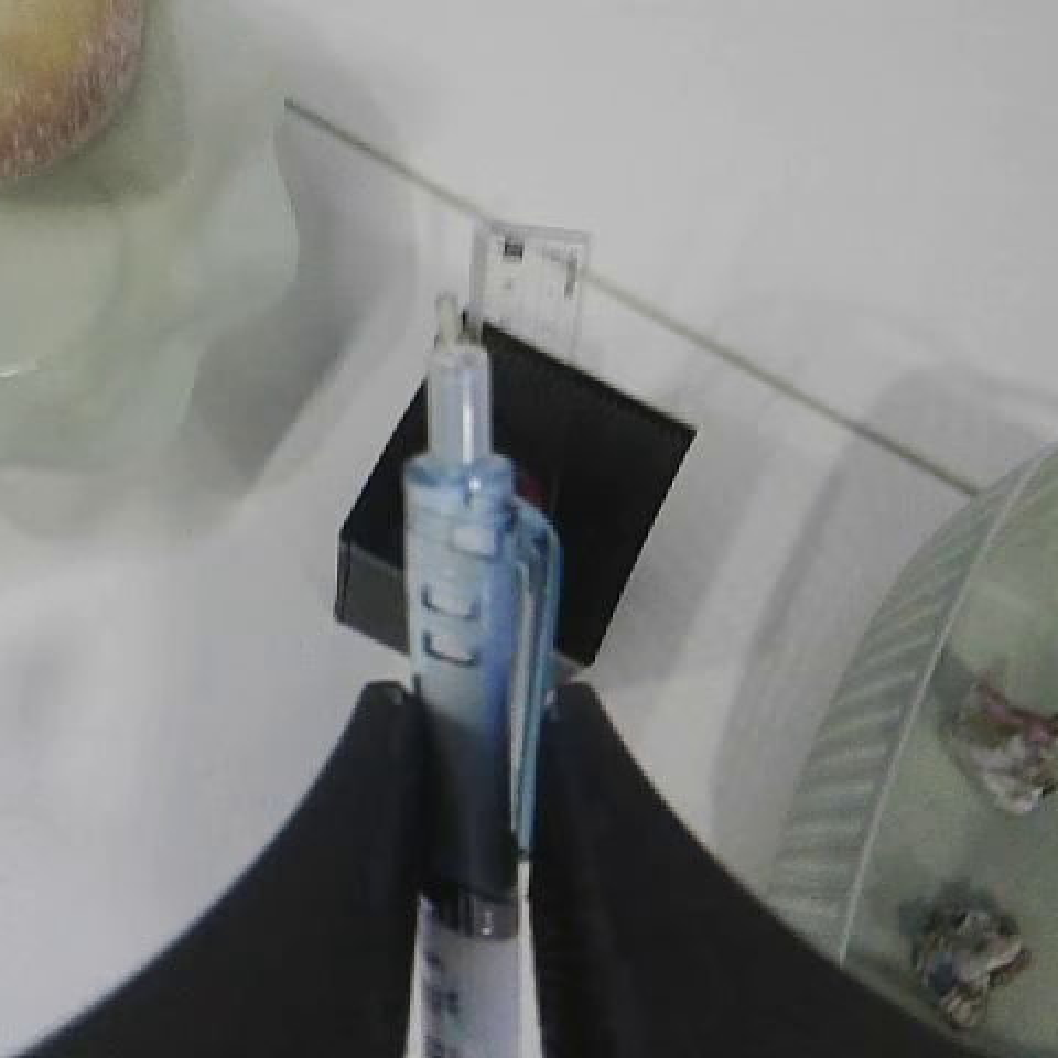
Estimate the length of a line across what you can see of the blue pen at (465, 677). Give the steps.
Actual size ≈ 1.5 cm
Edge pixels: (415, 679), (550, 675)
Apparent size = √((550 − 415)² + (679 − 675)²) = 135 px
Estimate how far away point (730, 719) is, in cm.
37.9
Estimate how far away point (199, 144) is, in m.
0.397
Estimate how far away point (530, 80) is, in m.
0.446
